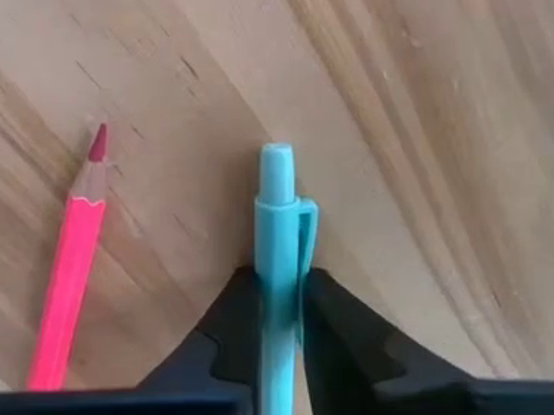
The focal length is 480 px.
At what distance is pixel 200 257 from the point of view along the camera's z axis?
9.8 cm

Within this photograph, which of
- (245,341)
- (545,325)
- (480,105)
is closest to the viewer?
(245,341)

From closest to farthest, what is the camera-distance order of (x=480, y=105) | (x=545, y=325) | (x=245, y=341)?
(x=245, y=341) < (x=480, y=105) < (x=545, y=325)

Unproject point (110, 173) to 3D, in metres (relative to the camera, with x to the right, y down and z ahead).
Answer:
(-0.032, -0.006, 0.089)

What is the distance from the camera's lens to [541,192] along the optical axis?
103 millimetres

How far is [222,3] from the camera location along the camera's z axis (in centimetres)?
8.1

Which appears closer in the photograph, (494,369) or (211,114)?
(211,114)

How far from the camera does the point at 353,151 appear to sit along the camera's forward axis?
0.309ft

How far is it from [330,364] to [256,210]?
31 mm

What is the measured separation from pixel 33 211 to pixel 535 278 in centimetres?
10.9

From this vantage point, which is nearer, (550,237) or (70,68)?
(70,68)

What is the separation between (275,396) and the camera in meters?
0.107

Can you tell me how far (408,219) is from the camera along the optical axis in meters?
0.102

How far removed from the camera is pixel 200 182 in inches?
3.64

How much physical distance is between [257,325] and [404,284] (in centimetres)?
4.2

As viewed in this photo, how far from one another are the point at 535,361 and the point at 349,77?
3.38 inches

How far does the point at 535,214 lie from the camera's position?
0.346ft

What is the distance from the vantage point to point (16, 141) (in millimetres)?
85

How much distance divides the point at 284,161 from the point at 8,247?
57 millimetres

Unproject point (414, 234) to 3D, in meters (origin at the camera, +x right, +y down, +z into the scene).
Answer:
(0.029, 0.006, 0.103)

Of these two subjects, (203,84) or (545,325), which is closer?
(203,84)

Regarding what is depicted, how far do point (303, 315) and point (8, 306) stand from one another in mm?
62

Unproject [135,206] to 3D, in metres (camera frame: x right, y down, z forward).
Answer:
(-0.028, 0.000, 0.092)
